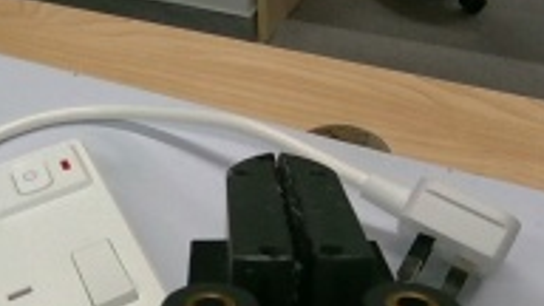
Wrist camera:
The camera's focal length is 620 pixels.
whats closer to the camera the spot at pixel <182, 18> or the tiny red indicator light at <66, 165> Answer: The tiny red indicator light at <66, 165> is closer.
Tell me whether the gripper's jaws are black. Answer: Yes, the gripper's jaws are black.
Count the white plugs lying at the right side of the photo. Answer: There is one white plug at the right side.
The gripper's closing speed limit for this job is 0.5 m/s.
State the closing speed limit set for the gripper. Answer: The gripper's closing speed limit is 0.5 m/s.
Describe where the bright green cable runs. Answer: The cable is white, not bright green, and it runs across the surface from the left edge to the plug on the right.
